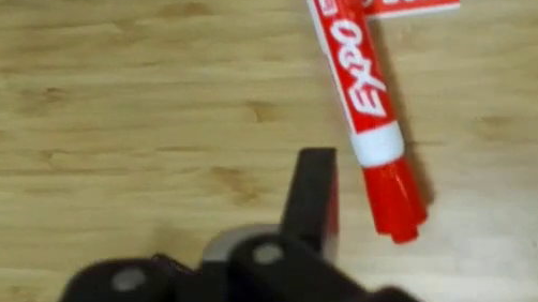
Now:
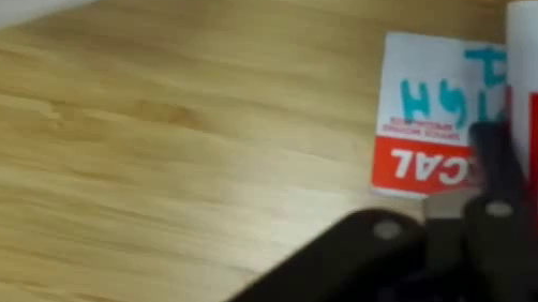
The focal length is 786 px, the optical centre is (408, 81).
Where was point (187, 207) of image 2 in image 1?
[209, 69]
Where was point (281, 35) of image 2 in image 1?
out of view
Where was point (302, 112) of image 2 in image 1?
out of view
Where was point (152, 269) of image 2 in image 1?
[198, 118]
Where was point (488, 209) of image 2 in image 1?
on the gripper
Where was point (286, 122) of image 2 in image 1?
out of view
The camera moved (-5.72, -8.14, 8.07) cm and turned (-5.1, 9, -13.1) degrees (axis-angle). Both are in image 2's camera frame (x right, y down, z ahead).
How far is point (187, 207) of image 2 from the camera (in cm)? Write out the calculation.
In image 1: (209, 69)
Lens distortion: small
Without the rotation = (209, 69) rotated by (5.1, -9, 13.1) degrees = (87, -66)
Disparity in y = -66 - 207 = -273 px
Pixels from centre = -66 - 81 = -147 px
Depth = (focal length * move down - pixels from centre * move ahead) / disparity = (786 * (-8.14) - (-147) * 8.07) / (-273) = (-6398.04 - (-1186.29)) / (-273) = -5211.75 / (-273) = 19.1 cm
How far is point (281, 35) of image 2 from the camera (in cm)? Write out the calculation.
In image 1: out of view, so can't triangulate
Depth ≈ 18.2 cm
